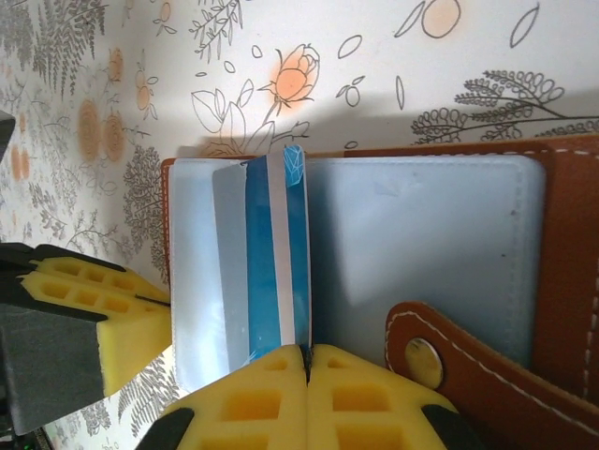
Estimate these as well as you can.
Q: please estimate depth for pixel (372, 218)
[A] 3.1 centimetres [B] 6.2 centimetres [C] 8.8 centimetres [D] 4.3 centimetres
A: C
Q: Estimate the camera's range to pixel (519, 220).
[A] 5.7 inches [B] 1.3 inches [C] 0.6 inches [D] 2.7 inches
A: D
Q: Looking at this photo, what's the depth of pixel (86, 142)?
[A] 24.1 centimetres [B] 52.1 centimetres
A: A
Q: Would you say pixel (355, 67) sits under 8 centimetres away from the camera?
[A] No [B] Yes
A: A
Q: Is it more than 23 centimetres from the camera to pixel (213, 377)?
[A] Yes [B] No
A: B
